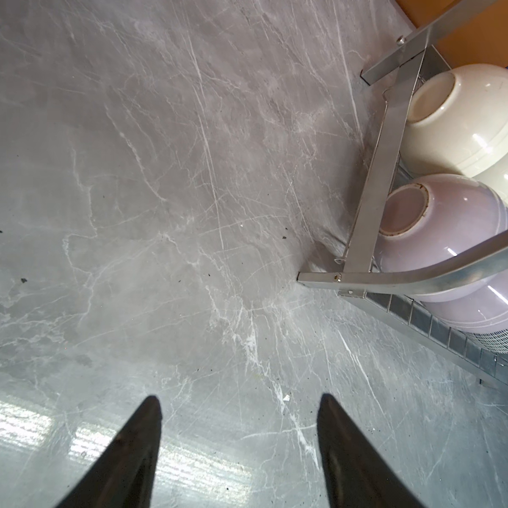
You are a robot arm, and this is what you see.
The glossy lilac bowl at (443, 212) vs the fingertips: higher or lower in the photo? Higher.
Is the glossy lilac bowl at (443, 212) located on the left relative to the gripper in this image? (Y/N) N.
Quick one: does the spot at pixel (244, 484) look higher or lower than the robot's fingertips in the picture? Lower.
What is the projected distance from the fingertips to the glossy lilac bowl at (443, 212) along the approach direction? 15.0 cm.
